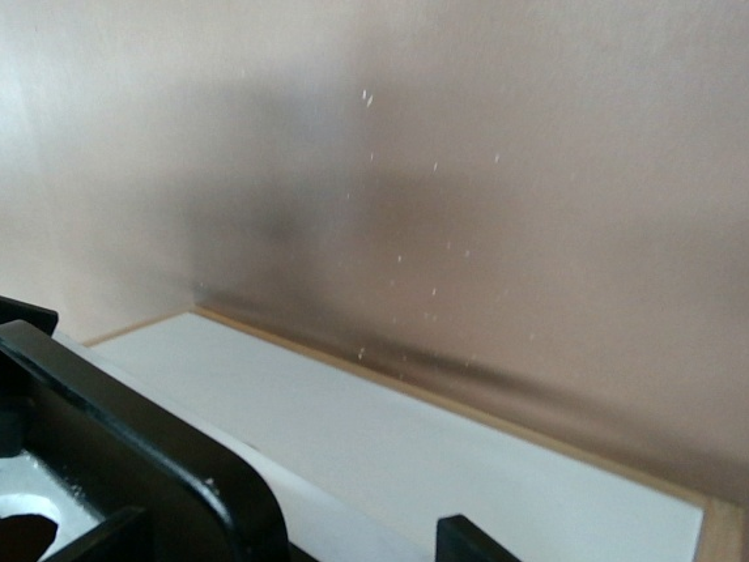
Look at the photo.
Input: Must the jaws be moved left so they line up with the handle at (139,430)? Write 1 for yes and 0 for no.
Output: 1
